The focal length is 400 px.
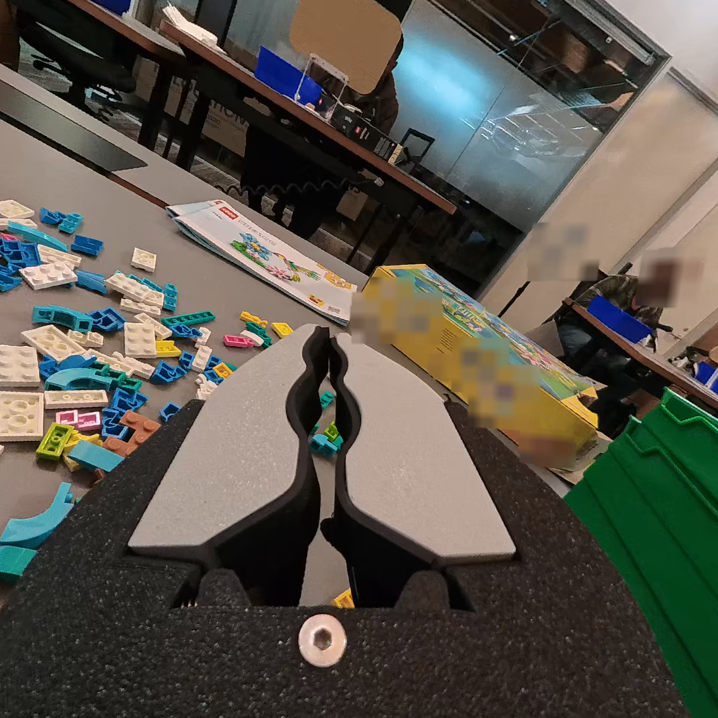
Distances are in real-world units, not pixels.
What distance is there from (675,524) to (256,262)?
0.377m

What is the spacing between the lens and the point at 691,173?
3.711m

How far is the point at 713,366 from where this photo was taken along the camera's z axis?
224.8 centimetres

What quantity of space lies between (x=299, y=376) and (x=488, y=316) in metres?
0.453

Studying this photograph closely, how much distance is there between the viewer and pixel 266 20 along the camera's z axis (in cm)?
312.8

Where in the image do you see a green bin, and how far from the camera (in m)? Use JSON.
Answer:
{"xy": [699, 559], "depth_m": 0.208}

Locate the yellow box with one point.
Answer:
[494,363]

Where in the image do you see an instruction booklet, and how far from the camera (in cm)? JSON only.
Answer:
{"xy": [262, 264], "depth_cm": 41.0}

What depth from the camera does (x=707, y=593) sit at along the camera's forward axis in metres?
0.198

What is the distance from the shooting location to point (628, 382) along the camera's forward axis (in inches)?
93.36

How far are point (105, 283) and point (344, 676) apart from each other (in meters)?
0.266

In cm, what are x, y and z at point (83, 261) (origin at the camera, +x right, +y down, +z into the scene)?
(-19.0, -6.6, 25.6)

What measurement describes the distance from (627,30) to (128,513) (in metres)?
4.487

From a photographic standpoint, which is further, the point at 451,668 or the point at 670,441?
the point at 670,441

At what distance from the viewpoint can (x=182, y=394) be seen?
0.212m

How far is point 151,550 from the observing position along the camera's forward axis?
0.060 m

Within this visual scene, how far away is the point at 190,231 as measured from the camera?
1.229ft

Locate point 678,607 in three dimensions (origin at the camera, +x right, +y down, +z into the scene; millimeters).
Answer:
(153, 121, 206)
